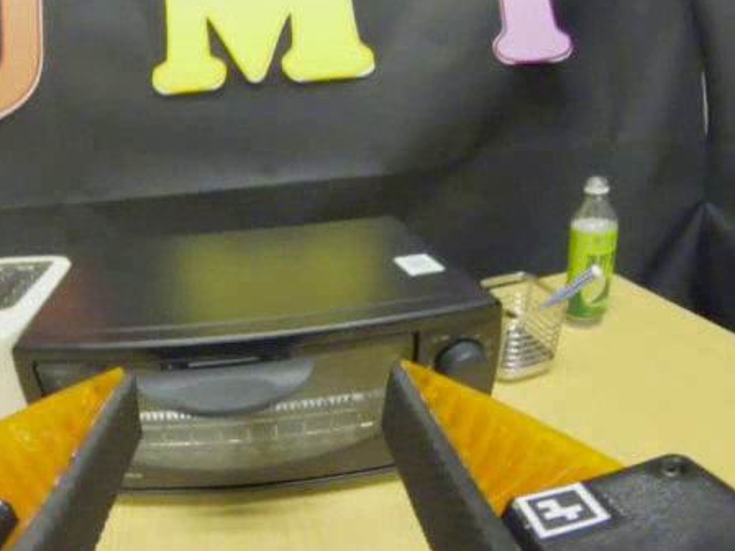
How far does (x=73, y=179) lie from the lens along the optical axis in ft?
2.154

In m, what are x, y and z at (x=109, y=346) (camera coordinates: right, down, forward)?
(-0.150, 0.055, 0.288)

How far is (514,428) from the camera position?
0.396 ft

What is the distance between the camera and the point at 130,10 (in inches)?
24.35

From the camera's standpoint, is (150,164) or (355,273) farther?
(150,164)

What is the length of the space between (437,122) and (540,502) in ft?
2.503

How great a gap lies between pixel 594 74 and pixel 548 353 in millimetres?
612

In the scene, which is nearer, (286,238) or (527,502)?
(527,502)

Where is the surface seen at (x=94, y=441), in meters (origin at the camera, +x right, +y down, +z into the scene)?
(-0.060, 0.048, 0.107)

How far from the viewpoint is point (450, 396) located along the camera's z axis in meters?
0.140

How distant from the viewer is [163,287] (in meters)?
0.374

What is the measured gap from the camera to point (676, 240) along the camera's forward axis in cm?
95.1

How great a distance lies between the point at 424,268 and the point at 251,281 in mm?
130

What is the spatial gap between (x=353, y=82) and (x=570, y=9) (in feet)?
1.441

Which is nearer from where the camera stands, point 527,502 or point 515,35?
point 527,502

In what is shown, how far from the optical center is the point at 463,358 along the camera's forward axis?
34.5cm

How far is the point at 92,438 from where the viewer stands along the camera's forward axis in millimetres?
107
